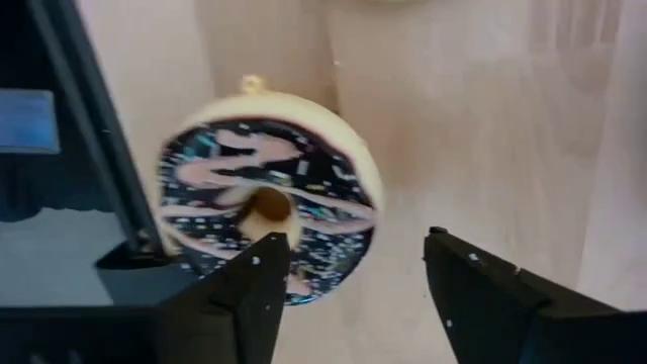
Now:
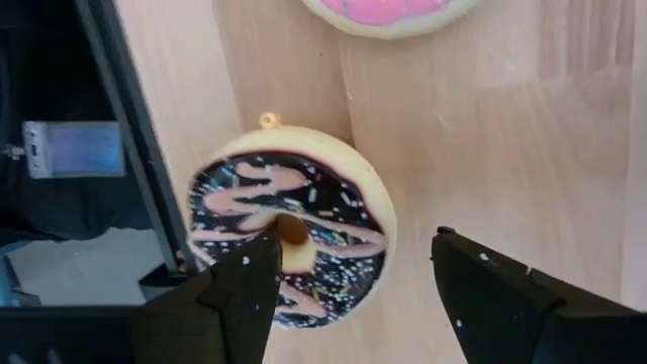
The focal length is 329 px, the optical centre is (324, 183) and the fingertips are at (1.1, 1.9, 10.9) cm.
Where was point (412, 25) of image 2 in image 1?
out of view
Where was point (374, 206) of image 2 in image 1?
[365, 180]
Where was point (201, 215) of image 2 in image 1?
[173, 189]
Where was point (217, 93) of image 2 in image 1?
[186, 52]
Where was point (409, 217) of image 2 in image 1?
[393, 197]
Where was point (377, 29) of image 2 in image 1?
out of view
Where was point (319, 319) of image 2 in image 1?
[303, 297]
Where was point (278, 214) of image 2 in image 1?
[260, 188]
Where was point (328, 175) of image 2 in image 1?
[319, 146]
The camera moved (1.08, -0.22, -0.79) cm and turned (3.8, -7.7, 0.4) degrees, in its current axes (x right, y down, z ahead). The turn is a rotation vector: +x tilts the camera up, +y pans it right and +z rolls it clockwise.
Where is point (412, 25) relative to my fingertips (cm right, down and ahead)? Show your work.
Match in image 1: out of view, so can't triangulate
Depth ≈ 9.5 cm
Right of the camera = (x - centre x) · depth / focal length = (412 - 324) · 9.5 / 329 = 2.5 cm
Down from the camera = (y - centre y) · depth / focal length = (25 - 183) · 9.5 / 329 = -4.6 cm
From the fingertips = (right, down, depth) - fingertips = (2.5, -4.6, 9.5) - (1.1, 1.9, 10.9) = (1.4, -6.5, -1.4) cm
Would the fingertips close on that exact spot? no
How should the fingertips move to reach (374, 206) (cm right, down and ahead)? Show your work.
Match in image 1: (365, 180)
Lens distortion: small
With the camera's turn undone = (365, 180) rotated by (-3.8, 7.7, -0.4) degrees = (411, 202)
Disparity in x = 411 - 374 = 37 px
Pixels from centre = 411 - 324 = 87 px
Depth = (focal length · move right - pixels from centre · move ahead) / disparity = (329 · 1.08 - 87 · (-0.79)) / 37 = (355.32 - (-68.73)) / 37 = 424.05 / 37 = 11.5 cm
Right of the camera = (x - centre x) · depth / focal length = (374 - 324) · 11.5 / 329 = 1.7 cm
Down from the camera = (y - centre y) · depth / focal length = (206 - 183) · 11.5 / 329 = 0.8 cm
From the fingertips = (right, down, depth) - fingertips = (1.7, 0.8, 11.5) - (1.1, 1.9, 10.9) = (0.6, -1.1, 0.6) cm
Would the fingertips close on that exact spot? maybe
